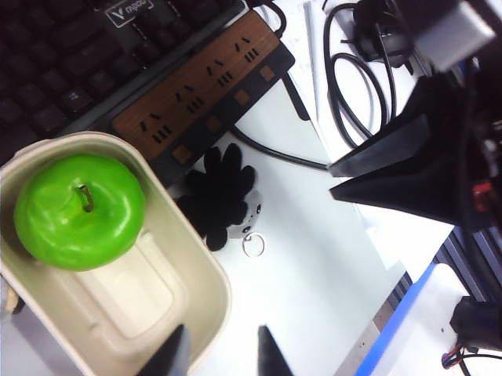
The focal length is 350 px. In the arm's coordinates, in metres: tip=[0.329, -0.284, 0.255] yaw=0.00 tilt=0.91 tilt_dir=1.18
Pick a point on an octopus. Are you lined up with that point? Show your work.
Octopus: pixel (250, 207)
Spot straight below the gripper: (118, 311)
Error right in the image ≈ 0.087 m
Error up in the image ≈ 0.084 m
Image right, in the arm's axes = (cos(yaw), sin(yaw)) = (cos(0.00), sin(0.00)) = (1.000, 0.000)
Image up, in the arm's axes = (-sin(yaw), cos(yaw)) = (0.000, 1.000)
Move = error right × image right + error up × image up = 0.087 × (1.000, 0.000) + 0.084 × (0.000, 1.000) = (0.087, 0.084) m
Goal = tip + move = (0.329, -0.284) + (0.087, 0.084) = (0.416, -0.200) m
Distance to move = √(0.087² + 0.084²) = 0.121 m
Lined up (within 0.02 m)? 0.121 ≥ 0.02, so no
